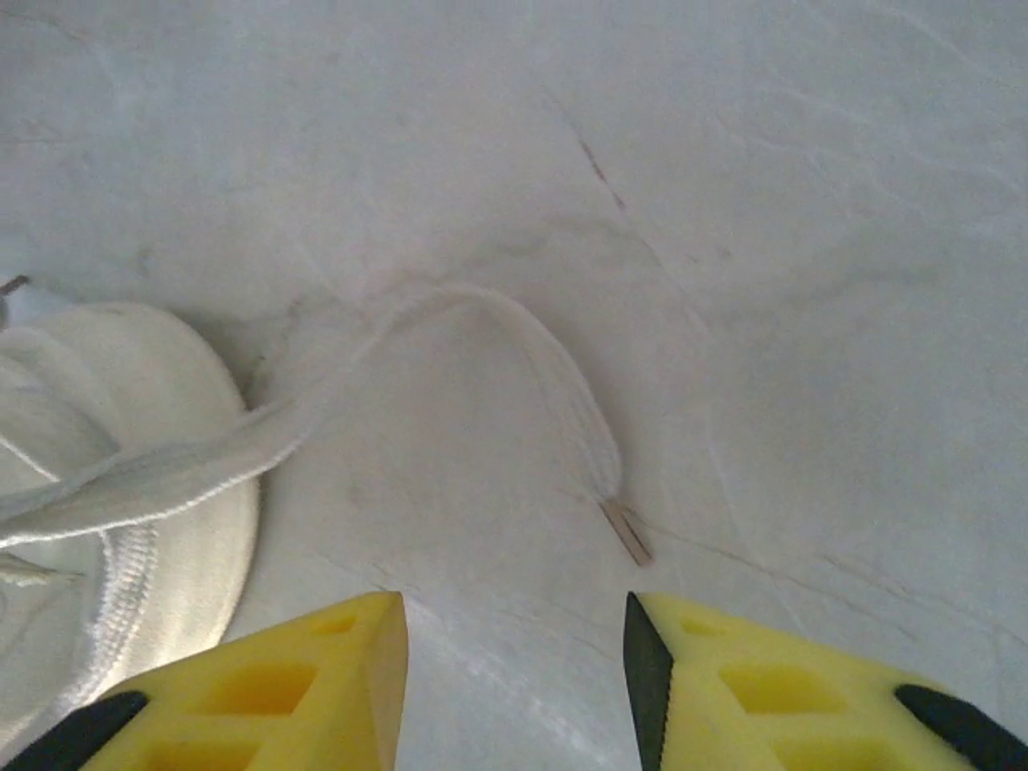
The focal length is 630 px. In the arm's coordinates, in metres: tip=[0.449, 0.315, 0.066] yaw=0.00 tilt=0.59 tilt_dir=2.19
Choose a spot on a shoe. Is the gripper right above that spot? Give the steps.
Shoe: pixel (108, 598)
Where the gripper would land: (597, 547)
Gap right in the image ≈ -0.098 m
Gap up in the image ≈ -0.010 m
Image right, in the arm's axes = (cos(yaw), sin(yaw)) = (cos(0.00), sin(0.00)) = (1.000, 0.000)
Image up, in the arm's axes = (-sin(yaw), cos(yaw)) = (0.000, 1.000)
Move = gap right * image right + gap up * image up = -0.098 * (1.000, 0.000) + (-0.010) * (0.000, 1.000) = (-0.098, -0.010) m
New position = tip + move = (0.449, 0.315) + (-0.098, -0.010) = (0.351, 0.305) m
Distance to move = sqrt((-0.098)^2 + (-0.010)^2) = 0.099 m
Lined up (within 0.02 m)? 0.099 >= 0.02, so no
